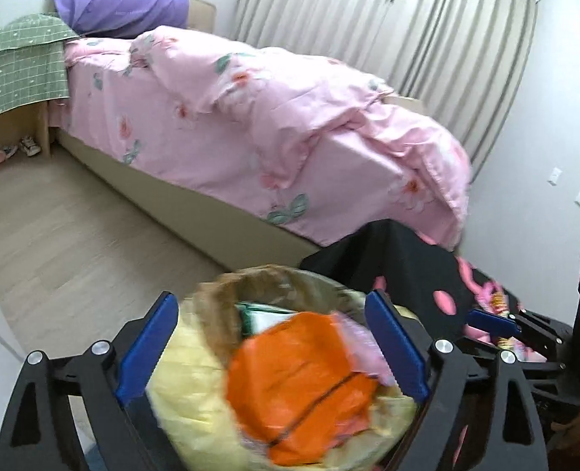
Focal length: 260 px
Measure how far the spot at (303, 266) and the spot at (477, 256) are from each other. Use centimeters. ~145.5 centimeters.
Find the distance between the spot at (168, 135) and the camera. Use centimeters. ~66.2 centimeters.
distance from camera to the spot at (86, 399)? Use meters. ~0.041 meters.
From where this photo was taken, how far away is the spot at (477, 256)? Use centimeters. ~139.6 centimeters.
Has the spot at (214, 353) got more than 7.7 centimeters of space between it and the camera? Yes.
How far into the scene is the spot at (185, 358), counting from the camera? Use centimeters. ~15.3 centimeters.
